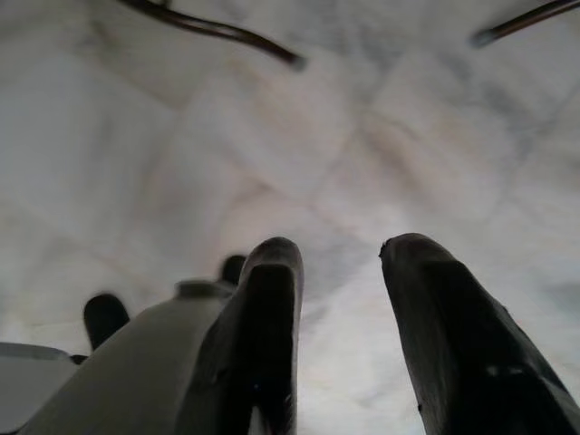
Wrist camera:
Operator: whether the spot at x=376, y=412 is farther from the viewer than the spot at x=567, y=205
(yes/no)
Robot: No.
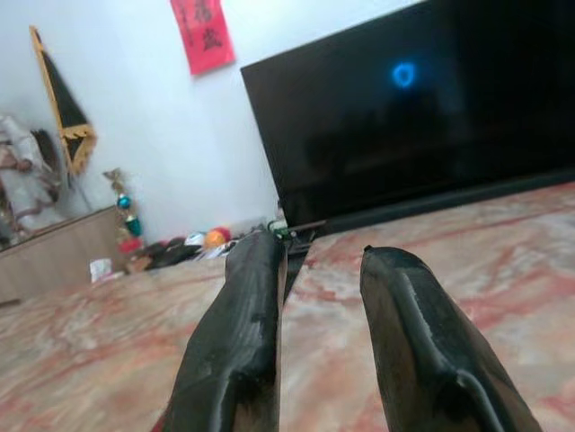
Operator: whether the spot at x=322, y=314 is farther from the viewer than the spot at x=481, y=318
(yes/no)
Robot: Yes.
